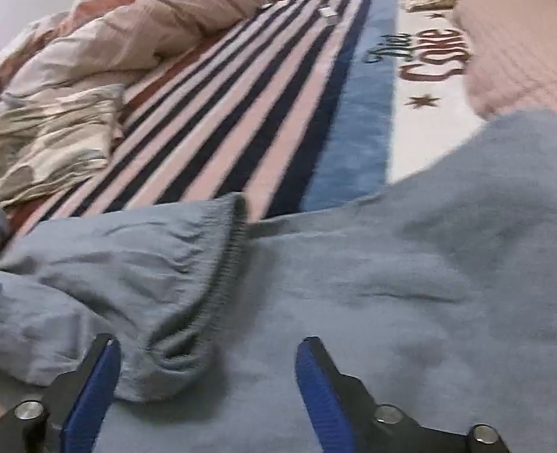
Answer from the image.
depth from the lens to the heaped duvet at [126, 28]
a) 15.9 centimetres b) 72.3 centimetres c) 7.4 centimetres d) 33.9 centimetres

b) 72.3 centimetres

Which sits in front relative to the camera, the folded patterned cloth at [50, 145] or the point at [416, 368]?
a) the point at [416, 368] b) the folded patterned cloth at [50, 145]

a) the point at [416, 368]

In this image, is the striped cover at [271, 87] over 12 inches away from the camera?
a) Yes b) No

a) Yes

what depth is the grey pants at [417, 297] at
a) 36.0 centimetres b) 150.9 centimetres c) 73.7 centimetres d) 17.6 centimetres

d) 17.6 centimetres

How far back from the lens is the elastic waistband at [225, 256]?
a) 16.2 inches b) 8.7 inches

b) 8.7 inches

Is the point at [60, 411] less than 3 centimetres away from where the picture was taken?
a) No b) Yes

a) No

